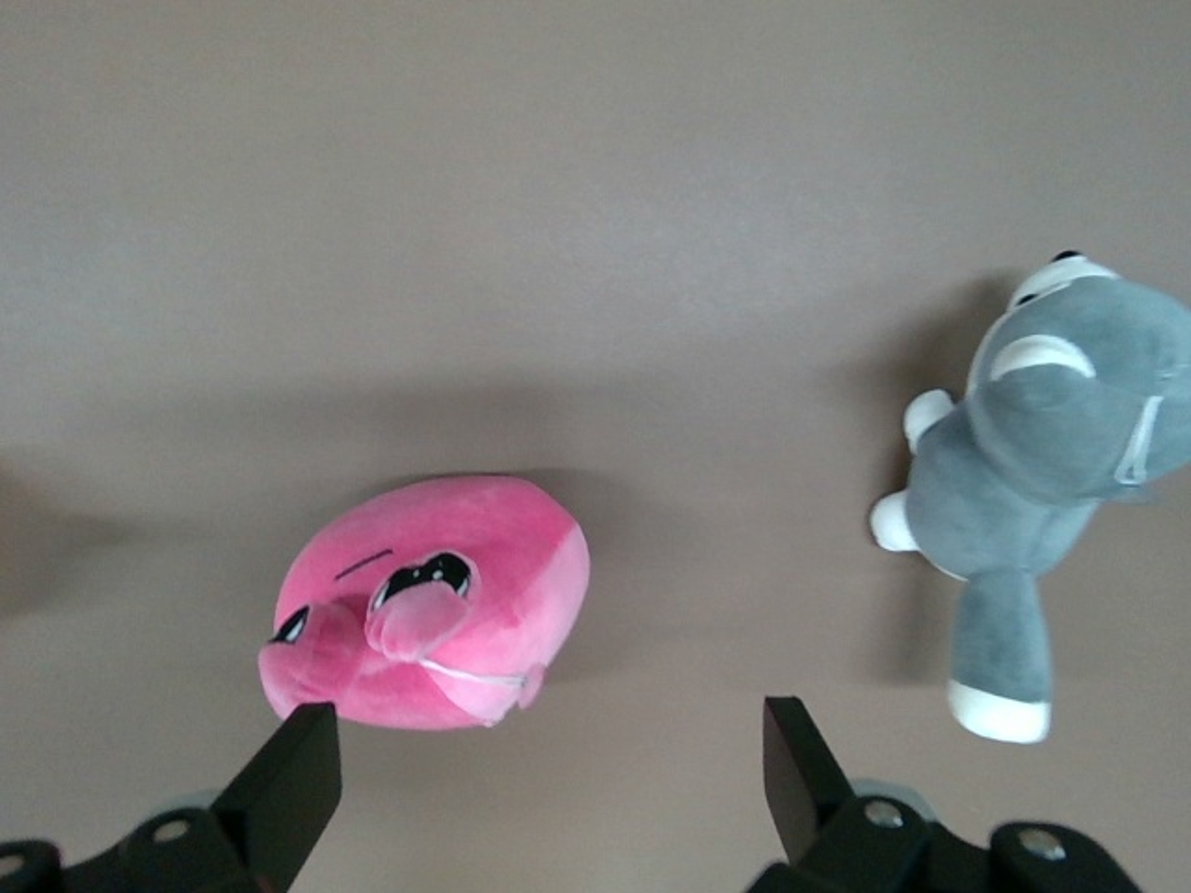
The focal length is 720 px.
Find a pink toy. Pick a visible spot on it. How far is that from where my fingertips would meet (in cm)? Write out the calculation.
Where the fingertips would meet: pixel (552, 711), depth ≈ 16.4 cm
Pink toy: pixel (428, 609), depth ≈ 31.3 cm
Ahead = object depth − fingertip depth = 31.3 − 16.4 = 14.9 cm
Right of the fingertips ≈ -6.4 cm
Down from the fingertips ≈ 1.0 cm
Total distance = √(ahead² + right² + down²) = √(14.9² + (-6.4)² + 1.0²) = 16.2 cm
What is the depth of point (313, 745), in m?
0.136
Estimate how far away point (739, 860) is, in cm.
54.6
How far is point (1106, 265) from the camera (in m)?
0.464
